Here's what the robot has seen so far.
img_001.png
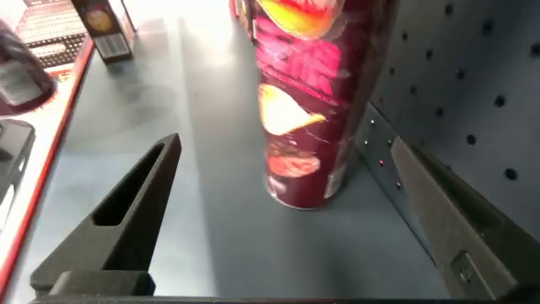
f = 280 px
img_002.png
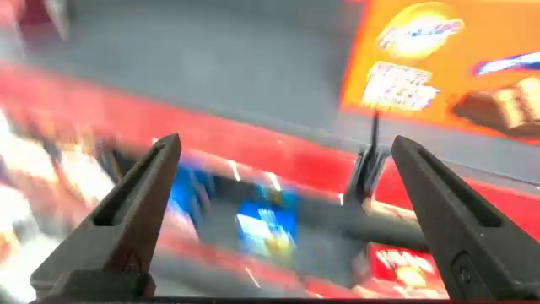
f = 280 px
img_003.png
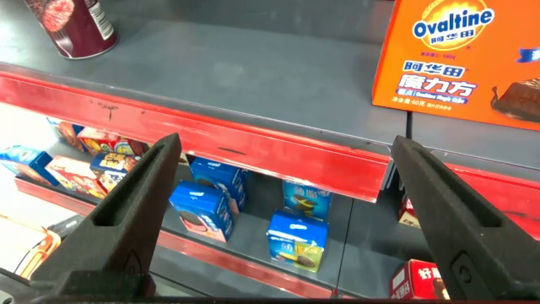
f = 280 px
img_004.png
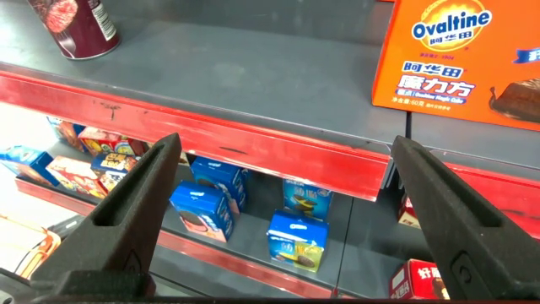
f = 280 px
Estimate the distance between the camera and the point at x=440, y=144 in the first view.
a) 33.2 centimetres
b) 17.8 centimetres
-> b)
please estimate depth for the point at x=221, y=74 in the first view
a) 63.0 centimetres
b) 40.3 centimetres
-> b)
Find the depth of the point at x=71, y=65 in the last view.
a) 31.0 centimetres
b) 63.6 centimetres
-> a)
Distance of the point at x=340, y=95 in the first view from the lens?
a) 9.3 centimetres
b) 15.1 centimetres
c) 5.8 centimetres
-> b)
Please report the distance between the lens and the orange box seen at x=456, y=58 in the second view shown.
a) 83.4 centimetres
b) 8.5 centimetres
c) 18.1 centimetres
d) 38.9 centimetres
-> c)
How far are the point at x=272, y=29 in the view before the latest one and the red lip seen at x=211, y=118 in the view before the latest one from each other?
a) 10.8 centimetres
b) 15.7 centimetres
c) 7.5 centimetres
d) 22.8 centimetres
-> b)
